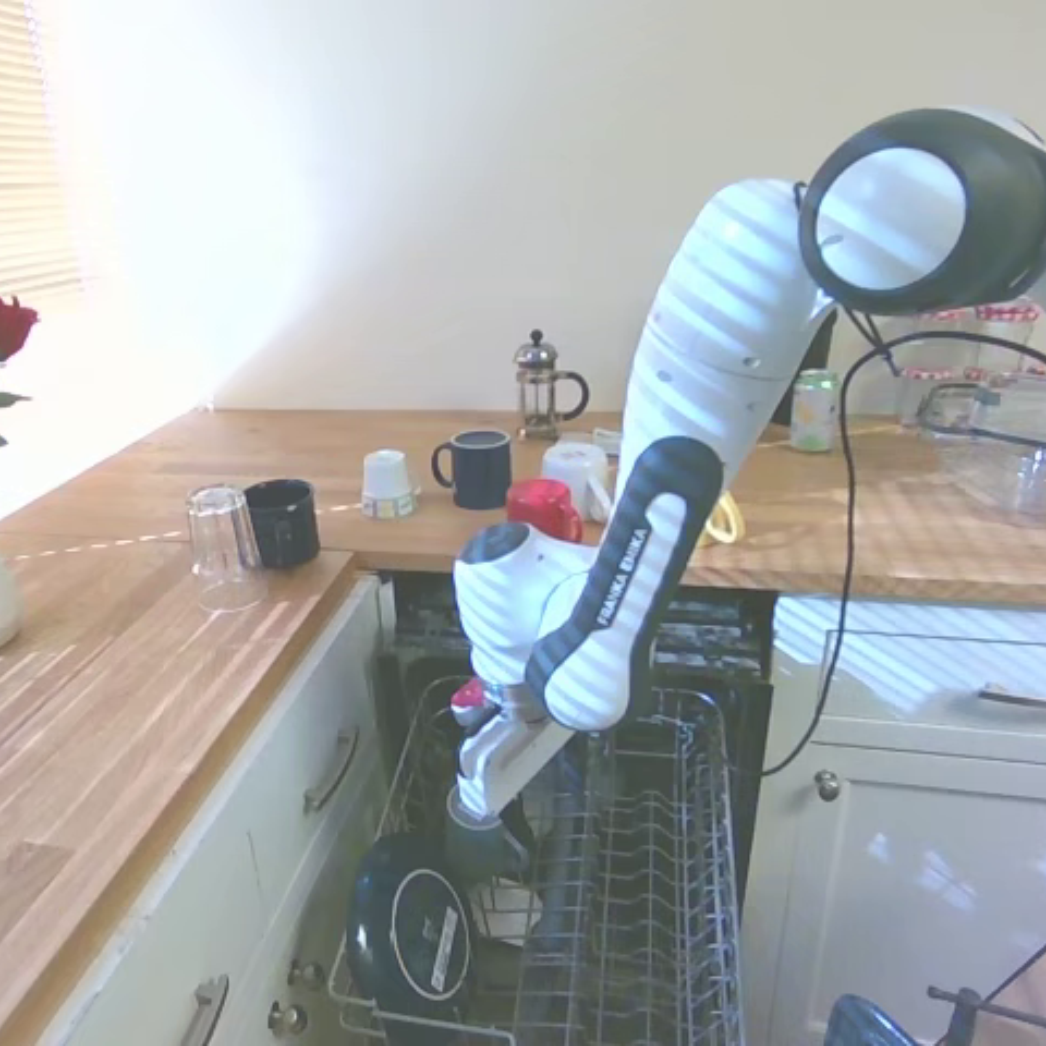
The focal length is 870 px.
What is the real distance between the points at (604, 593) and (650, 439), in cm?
11.7
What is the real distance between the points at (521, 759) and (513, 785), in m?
0.026
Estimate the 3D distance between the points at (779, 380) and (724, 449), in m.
0.059
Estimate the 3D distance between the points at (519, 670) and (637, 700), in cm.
14.2
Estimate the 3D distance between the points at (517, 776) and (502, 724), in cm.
5.7
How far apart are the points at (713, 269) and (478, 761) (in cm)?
46.5
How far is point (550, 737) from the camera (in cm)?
85.9
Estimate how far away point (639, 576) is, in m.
0.625
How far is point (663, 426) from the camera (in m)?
0.603
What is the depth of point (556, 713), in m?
0.683
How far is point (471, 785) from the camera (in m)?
0.804
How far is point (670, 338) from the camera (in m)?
0.594
